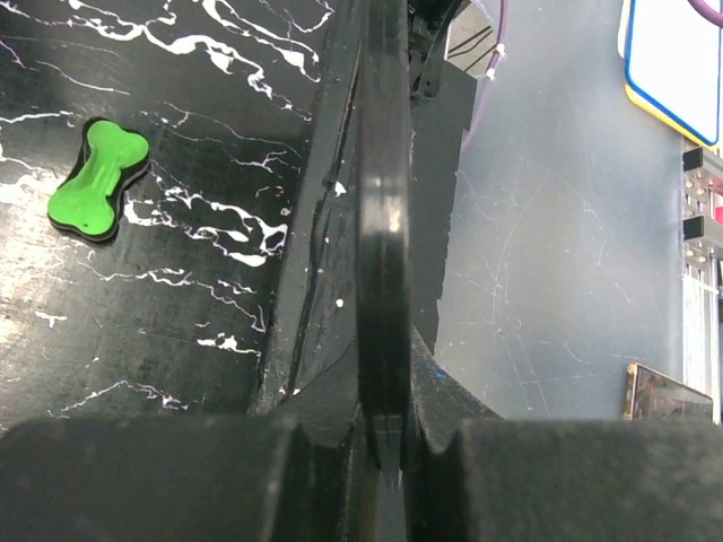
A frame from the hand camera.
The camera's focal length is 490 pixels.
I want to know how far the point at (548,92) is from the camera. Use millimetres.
560 millimetres.
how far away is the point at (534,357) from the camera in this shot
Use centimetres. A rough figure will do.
Somewhere near 48 centimetres.
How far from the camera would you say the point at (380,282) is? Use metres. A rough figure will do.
Roughly 0.07 metres from the viewpoint.
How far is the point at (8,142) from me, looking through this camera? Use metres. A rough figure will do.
I'd say 0.32 metres.
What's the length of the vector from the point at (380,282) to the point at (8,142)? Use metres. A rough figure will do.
Estimated: 0.34 metres.
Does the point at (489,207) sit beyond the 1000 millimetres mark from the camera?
No.
